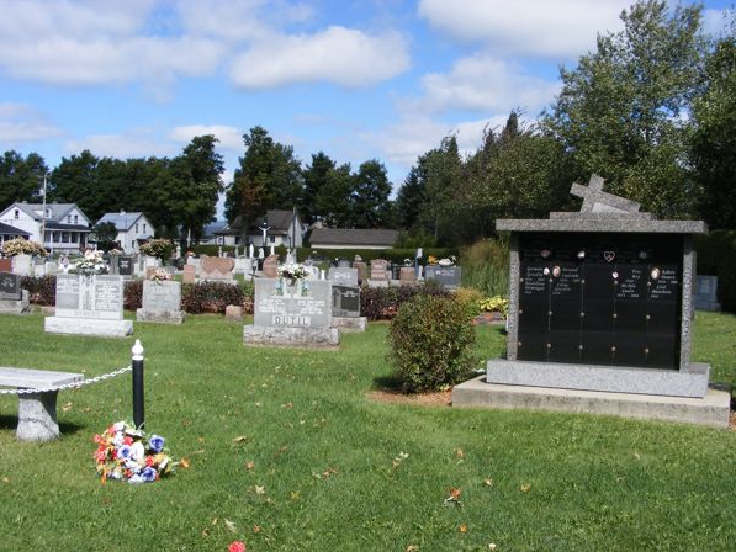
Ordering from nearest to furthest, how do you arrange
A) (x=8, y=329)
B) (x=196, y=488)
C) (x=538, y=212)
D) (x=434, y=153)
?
(x=196, y=488), (x=8, y=329), (x=538, y=212), (x=434, y=153)

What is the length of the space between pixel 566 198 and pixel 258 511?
38.8 meters

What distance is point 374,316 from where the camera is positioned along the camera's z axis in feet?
71.4

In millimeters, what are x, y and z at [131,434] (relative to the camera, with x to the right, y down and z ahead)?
(-1922, 1286, 6561)

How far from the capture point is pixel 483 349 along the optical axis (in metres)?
15.7

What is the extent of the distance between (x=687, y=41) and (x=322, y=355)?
31.4 metres

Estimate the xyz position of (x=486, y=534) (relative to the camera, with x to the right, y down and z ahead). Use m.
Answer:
(0.77, 1.68, 5.26)

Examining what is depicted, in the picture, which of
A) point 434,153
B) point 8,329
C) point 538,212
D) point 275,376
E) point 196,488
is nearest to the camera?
point 196,488

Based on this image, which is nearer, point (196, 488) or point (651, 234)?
point (196, 488)

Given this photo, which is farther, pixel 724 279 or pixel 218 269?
pixel 218 269

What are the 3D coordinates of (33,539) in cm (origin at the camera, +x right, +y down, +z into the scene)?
(-218, 172, 527)

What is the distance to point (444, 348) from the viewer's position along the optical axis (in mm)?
9977

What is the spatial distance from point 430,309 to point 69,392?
4.67 m

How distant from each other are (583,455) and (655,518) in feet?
5.20

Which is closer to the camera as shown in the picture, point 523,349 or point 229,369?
point 523,349

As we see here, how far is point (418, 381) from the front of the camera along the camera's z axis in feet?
32.9

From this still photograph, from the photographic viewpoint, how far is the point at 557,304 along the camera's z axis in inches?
380

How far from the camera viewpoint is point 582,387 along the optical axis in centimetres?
930

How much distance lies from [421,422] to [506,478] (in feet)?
7.01

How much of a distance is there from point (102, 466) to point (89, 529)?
3.89ft

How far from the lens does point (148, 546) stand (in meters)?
5.16

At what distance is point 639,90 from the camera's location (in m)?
38.5

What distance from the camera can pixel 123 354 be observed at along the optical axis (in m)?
14.4
